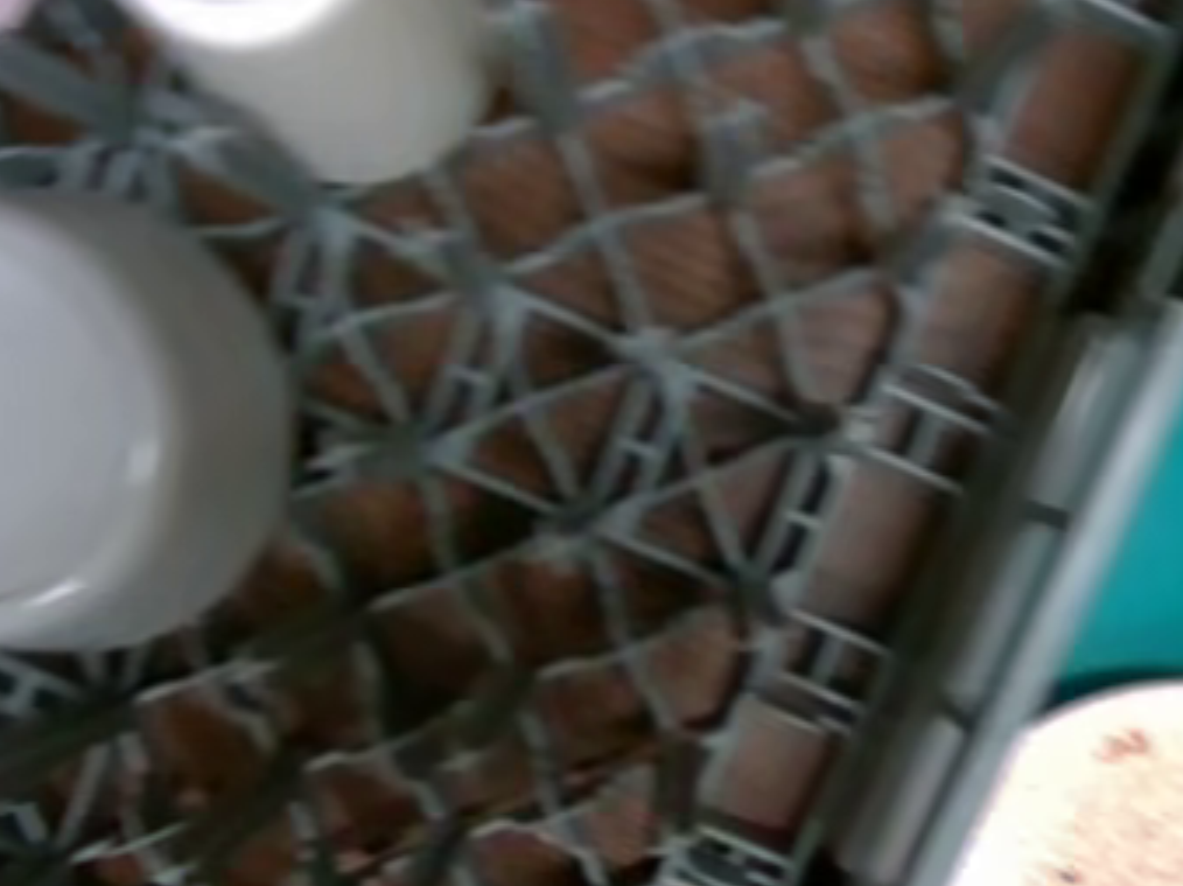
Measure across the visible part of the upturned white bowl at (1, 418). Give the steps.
Real size ≈ 9.9 cm
Edges: (5, 194), (5, 646)
Size in the image = 646 − 194 = 452 px
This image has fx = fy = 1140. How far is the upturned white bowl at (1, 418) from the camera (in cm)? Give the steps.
Distance = focal length × real size / size in the image = 1140 × 9.9 / 452 = 25.0 cm
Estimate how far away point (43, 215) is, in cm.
24.8
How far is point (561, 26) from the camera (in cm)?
32.3
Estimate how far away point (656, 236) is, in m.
0.333
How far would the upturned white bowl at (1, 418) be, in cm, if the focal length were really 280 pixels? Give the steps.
Distance = focal length × real size / size in the image = 280 × 9.9 / 452 = 6.1 cm
